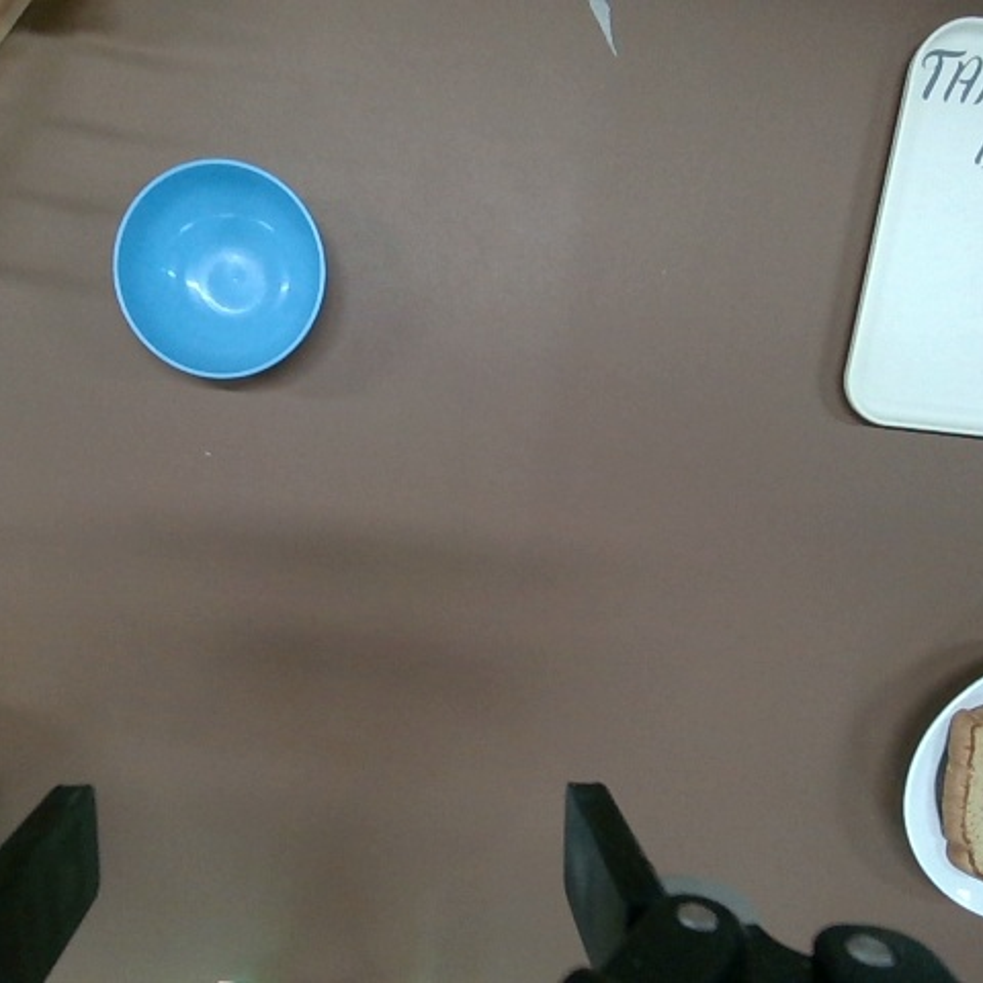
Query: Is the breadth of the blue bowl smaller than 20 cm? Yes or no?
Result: Yes
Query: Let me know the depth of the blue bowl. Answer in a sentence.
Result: The distance between the lens and the blue bowl is 53.4 cm.
